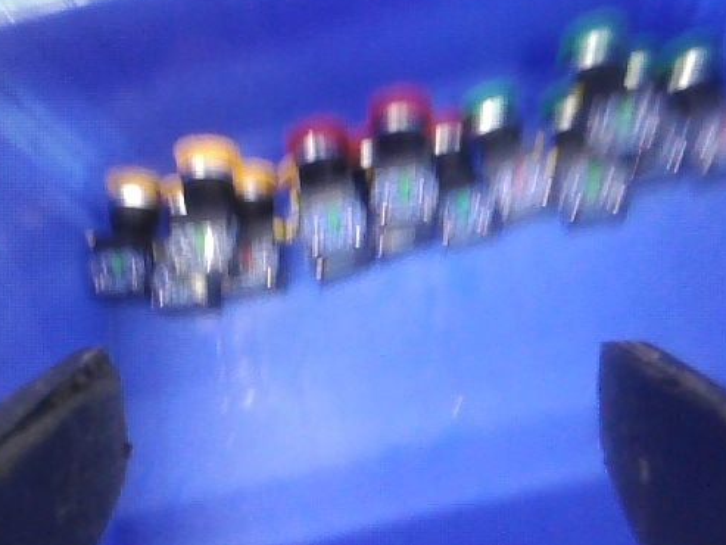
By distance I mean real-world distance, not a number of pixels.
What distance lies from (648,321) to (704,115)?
117 mm

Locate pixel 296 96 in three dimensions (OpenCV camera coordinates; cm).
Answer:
(-4.0, -10.6, 43.1)

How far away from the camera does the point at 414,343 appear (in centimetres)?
41.2

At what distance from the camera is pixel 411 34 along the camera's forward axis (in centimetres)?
39.9

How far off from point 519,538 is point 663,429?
1.000 feet

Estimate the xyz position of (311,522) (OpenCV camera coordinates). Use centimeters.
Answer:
(-2.7, 13.1, 39.0)

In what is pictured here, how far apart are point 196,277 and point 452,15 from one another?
0.205 meters

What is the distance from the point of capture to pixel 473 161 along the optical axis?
0.418 meters

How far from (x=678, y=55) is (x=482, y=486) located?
261mm

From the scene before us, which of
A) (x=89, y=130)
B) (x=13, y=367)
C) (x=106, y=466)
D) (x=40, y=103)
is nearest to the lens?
(x=106, y=466)

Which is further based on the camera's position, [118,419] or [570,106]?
[570,106]

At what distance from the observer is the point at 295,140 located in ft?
1.316

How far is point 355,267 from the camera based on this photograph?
41.8 cm

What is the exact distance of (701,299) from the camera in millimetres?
392

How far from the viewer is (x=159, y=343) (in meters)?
0.436

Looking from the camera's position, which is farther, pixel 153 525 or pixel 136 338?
pixel 136 338

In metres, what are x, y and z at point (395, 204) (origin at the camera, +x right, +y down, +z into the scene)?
(0.017, -0.036, 0.382)

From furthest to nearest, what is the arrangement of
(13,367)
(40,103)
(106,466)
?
(40,103)
(13,367)
(106,466)

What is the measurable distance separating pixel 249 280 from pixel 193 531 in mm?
137

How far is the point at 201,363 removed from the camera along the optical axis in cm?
42.9

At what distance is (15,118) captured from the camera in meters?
0.384

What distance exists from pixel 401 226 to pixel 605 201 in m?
0.112

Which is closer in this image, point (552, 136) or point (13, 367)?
point (13, 367)
